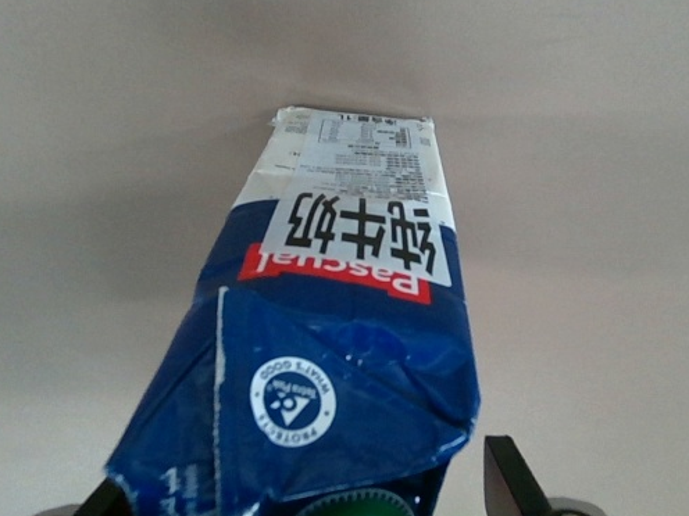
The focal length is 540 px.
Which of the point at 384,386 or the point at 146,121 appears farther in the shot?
the point at 146,121

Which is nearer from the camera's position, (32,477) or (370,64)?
(370,64)

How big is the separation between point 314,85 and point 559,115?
117 millimetres

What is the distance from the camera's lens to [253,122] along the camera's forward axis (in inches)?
10.18

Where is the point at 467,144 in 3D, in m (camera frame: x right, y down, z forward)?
(0.060, -0.055, 0.260)

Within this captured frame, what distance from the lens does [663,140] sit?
255mm

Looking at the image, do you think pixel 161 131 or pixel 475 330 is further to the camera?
pixel 475 330

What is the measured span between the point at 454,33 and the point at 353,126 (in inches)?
2.38

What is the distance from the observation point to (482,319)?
316 mm

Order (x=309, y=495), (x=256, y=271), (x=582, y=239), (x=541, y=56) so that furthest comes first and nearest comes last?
(x=582, y=239), (x=541, y=56), (x=256, y=271), (x=309, y=495)

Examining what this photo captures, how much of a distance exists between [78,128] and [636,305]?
31.6cm

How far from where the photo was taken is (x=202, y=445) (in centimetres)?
10.5

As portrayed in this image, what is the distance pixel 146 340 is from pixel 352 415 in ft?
0.831

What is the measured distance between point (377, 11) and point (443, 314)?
15.8cm

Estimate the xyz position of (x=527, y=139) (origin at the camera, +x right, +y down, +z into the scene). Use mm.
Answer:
(89, -58, 257)

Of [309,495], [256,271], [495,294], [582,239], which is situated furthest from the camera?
[495,294]

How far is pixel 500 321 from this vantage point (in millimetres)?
316

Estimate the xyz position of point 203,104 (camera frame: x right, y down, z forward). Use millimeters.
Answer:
(-67, -73, 255)

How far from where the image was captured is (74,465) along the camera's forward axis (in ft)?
1.306

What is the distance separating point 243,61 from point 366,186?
0.103 meters

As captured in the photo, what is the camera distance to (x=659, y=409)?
0.351 m

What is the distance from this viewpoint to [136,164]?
27.2cm

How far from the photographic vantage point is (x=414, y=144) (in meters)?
0.227
